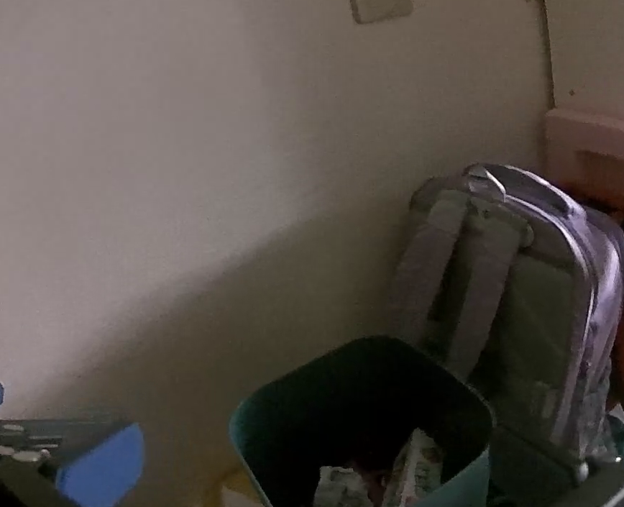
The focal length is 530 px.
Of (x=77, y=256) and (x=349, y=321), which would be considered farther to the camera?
(x=349, y=321)

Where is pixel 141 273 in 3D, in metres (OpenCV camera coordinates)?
(-0.211, 0.023, 0.645)

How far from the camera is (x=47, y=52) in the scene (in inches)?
19.96

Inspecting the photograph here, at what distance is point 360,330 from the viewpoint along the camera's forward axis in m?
0.806

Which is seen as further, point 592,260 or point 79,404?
point 79,404

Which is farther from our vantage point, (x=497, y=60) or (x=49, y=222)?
(x=497, y=60)

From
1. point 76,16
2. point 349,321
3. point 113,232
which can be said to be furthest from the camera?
point 349,321

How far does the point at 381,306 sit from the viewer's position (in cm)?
80.4

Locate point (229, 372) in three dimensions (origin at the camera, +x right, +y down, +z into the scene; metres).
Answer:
(-0.117, 0.168, 0.748)

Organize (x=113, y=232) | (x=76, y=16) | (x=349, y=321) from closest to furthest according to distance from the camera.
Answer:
1. (x=76, y=16)
2. (x=113, y=232)
3. (x=349, y=321)

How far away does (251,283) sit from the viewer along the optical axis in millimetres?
712

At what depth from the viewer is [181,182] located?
0.626m

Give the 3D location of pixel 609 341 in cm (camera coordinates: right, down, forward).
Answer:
(36.4, 10.0, 58.1)

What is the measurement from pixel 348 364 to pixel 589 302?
27.1 cm

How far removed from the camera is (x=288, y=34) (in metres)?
0.608

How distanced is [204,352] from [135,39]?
0.416 meters

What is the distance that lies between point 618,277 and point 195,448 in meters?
0.637

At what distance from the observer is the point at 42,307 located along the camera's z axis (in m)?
0.605

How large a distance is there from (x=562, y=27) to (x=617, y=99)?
0.456ft

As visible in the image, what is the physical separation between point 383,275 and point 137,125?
40.6 cm

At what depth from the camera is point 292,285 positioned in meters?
0.737

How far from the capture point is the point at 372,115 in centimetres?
68.8

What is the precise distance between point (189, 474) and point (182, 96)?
0.564m
